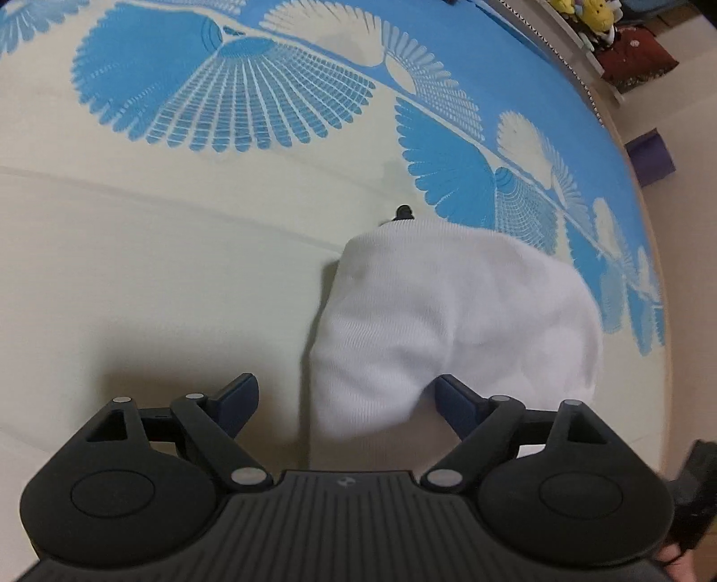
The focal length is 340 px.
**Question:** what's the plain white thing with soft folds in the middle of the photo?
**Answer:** a piece of white cloth

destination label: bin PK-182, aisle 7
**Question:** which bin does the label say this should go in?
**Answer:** it should go in bin PK-182.

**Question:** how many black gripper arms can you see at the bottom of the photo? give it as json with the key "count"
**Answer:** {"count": 2}

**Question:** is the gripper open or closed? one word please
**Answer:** open

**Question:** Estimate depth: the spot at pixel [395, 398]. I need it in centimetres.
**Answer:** about 14.4 centimetres

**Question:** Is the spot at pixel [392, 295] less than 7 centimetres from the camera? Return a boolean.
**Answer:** false

